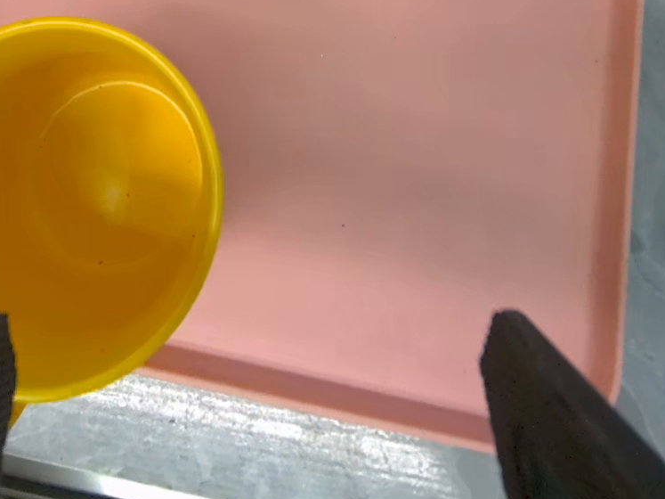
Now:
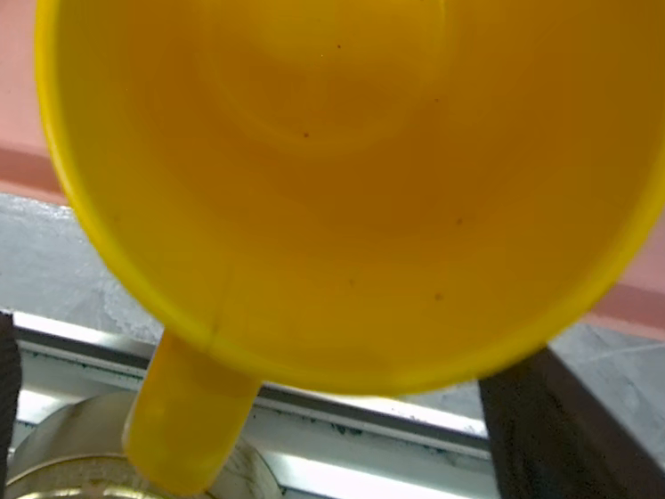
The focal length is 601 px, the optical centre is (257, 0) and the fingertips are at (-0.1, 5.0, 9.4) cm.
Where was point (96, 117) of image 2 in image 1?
out of view
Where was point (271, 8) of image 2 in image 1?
[79, 165]
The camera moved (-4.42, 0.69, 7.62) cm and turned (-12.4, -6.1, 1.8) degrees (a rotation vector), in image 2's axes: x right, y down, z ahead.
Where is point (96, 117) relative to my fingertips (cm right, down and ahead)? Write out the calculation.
In image 1: out of view, so can't triangulate
Depth ≈ 8.9 cm
Right of the camera = (x - centre x) · depth / focal length = (96 - 257) · 8.9 / 601 = -2.4 cm
Down from the camera = (y - centre y) · depth / focal length = (117 - 0) · 8.9 / 601 = 1.7 cm
Offset = (right, down, depth) - fingertips = (-2.4, 1.7, 8.9) - (-0.1, 5.0, 9.4) = (-2.3, -3.3, -0.5) cm
Between the fingers? no
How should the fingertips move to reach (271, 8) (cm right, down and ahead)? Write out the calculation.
In image 1: (79, 165)
Lens distortion: small
Without the rotation = (79, 165) rotated by (12.4, 6.1, -1.8) degrees = (155, 33)
Disparity in x = 155 - 271 = -116 px
Pixels from centre = 155 - 257 = -102 px
Depth = (focal length · move right - pixels from centre · move ahead) / disparity = (601 · (-4.42) - (-102) · 7.62) / (-116) = (-2656.42 - (-777.24)) / (-116) = -1879.18 / (-116) = 16.2 cm
Right of the camera = (x - centre x) · depth / focal length = (271 - 257) · 16.2 / 601 = 0.4 cm
Down from the camera = (y - centre y) · depth / focal length = (8 - 0) · 16.2 / 601 = 0.2 cm
Offset = (right, down, depth) - fingertips = (0.4, 0.2, 16.2) - (-0.1, 5.0, 9.4) = (0.5, -4.8, 6.8) cm
Between the fingers? no
